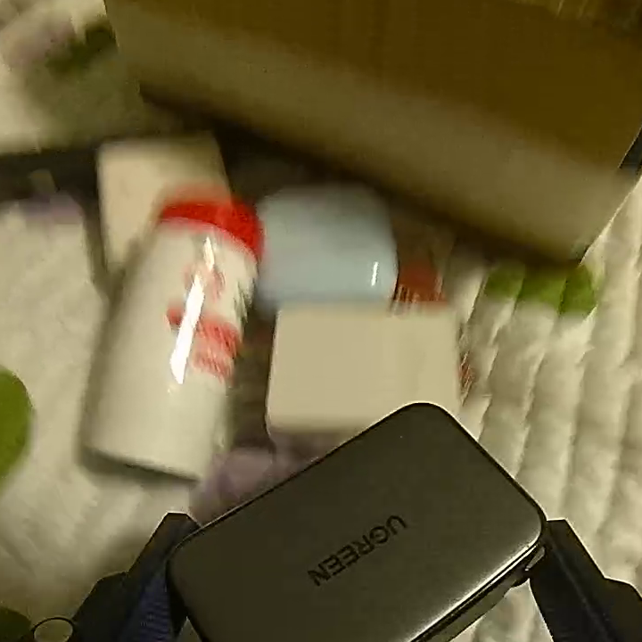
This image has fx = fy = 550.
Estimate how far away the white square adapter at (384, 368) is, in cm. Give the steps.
Actual size ≈ 5.3 cm
Opposite edges: (270, 372), (461, 366)
Apparent size = √((461 - 270)² + (372 - 366)²) = 191 px
Depth = focal length × actual size / apparent size = 550 × 5.3 / 191 = 15.3 cm
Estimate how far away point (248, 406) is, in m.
0.166
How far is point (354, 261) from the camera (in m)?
0.172
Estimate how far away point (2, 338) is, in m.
0.156
